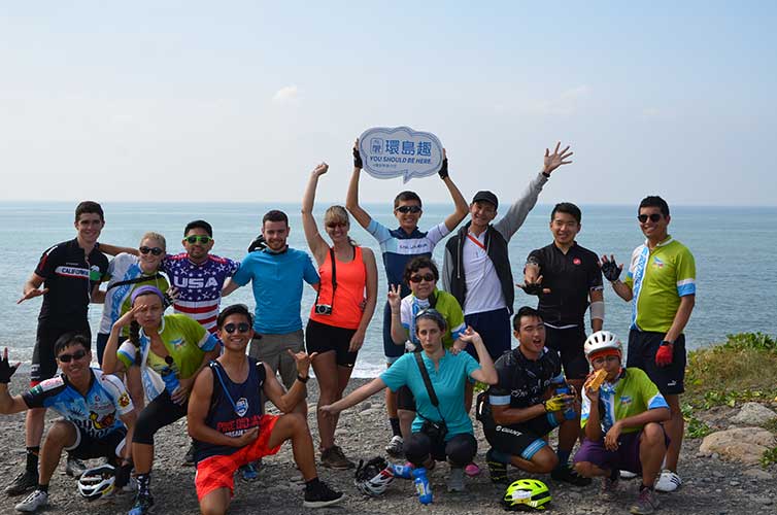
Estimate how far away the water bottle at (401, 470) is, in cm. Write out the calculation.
Opposite edges: (388, 469), (412, 471)
Real span ~ 21.8 cm
Span in pixels = sqrt((412 - 388)**2 + (471 - 469)**2) = 24 px
Focal length ~ 760 px
Depth = focal length * real span / span in pixels = 760 * 21.8 / 24 = 690.3 cm
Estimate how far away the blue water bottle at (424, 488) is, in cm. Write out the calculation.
Opposite edges: (418, 467), (427, 504)
Real span ~ 34.4 cm
Span in pixels = sqrt((427 - 418)**2 + (504 - 467)**2) = 38 px
Depth = focal length * real span / span in pixels = 760 * 34.4 / 38 = 688.0 cm
